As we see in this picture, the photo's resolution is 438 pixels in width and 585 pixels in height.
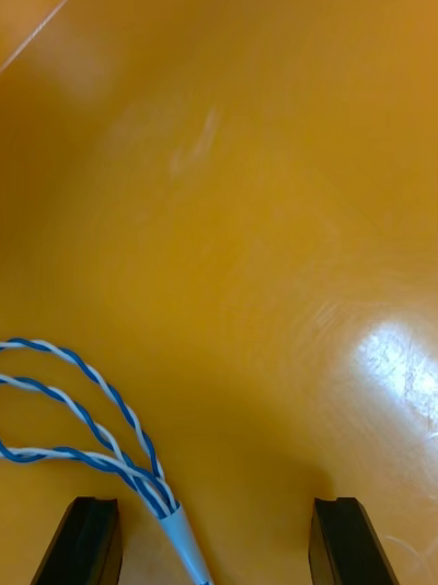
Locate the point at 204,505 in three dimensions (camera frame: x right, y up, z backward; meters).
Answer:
(-0.004, -0.051, -0.102)

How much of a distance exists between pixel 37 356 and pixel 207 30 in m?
0.084

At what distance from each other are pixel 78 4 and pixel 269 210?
63mm

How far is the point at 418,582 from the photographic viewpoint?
10.5cm

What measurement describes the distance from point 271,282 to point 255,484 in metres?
0.049

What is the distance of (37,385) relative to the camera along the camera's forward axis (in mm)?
100

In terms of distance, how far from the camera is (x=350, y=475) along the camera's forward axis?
0.103 m

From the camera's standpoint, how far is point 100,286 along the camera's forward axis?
9.9cm

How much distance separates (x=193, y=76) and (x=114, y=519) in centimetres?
10.0

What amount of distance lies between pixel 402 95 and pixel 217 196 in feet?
0.160

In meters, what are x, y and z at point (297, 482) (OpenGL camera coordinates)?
(0.019, -0.046, -0.103)

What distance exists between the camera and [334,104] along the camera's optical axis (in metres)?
0.100

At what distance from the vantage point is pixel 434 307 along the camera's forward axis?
102 mm

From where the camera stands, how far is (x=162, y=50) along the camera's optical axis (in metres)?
0.098

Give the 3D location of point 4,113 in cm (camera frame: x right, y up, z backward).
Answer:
(-4.8, 4.0, -9.7)

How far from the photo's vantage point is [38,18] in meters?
0.095

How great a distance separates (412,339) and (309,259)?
31 mm

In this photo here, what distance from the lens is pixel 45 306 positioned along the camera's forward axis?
0.099 metres
